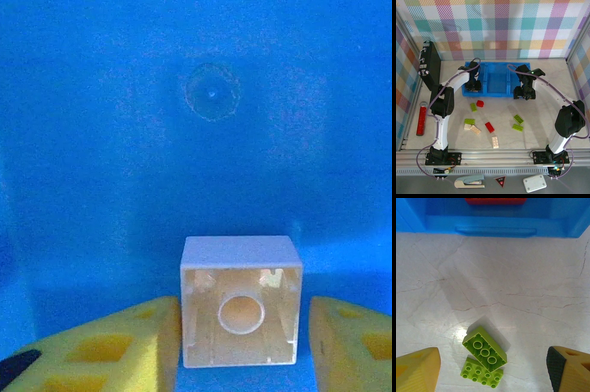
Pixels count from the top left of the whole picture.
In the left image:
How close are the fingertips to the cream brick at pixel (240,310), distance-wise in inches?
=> 0.2 inches
